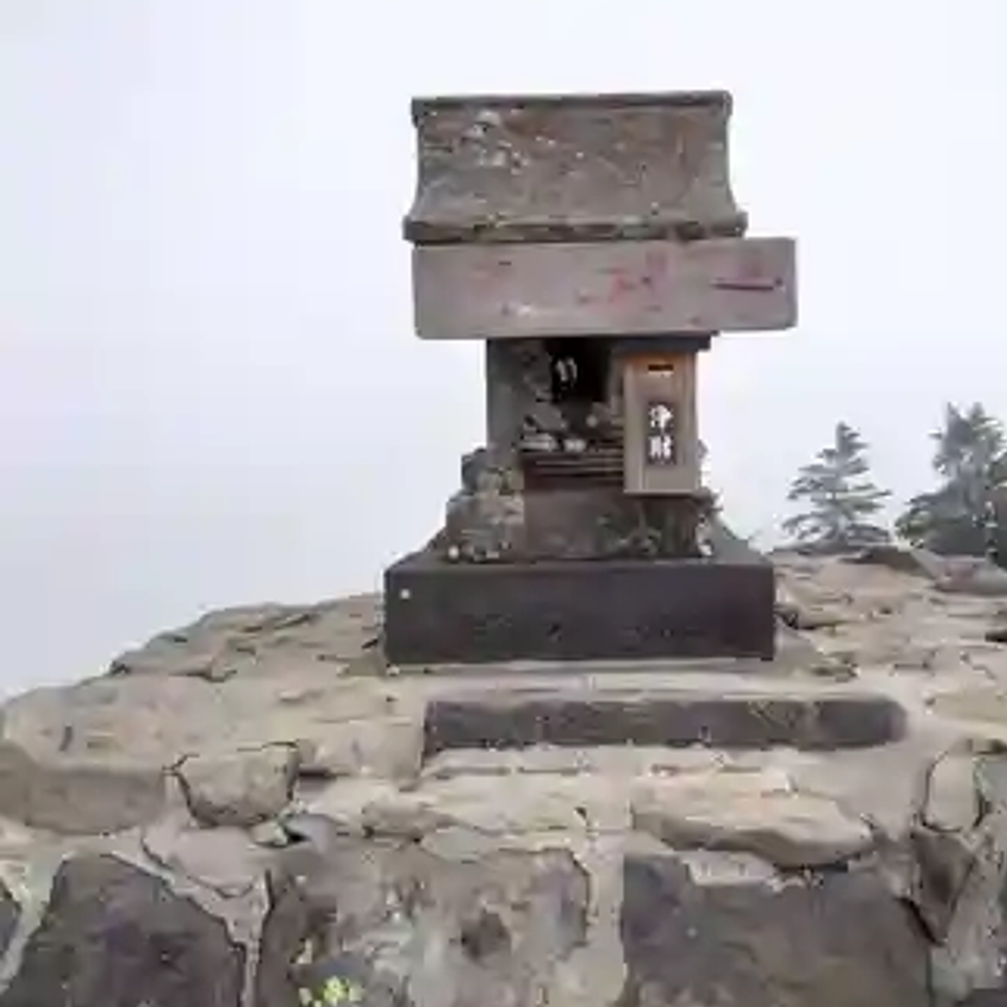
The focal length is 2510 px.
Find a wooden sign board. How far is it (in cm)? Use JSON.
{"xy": [603, 288], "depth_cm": 357.2}
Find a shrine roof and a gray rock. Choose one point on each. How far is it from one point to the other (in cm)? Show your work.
Shrine roof: pixel (572, 169), depth ≈ 363.1 cm
Gray rock: pixel (662, 715), depth ≈ 337.9 cm
Gap across the image ≈ 76.9 cm
Depth gap = 363.1 - 337.9 = 25.2 cm
Straight-line distance = √(gap across the image² + depth gap²) = √(76.9² + 25.2²) = 80.9 cm
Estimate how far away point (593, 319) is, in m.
3.575
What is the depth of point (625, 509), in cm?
369.0
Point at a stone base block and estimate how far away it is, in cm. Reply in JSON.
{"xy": [578, 609], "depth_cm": 362.5}
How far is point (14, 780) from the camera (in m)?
3.300
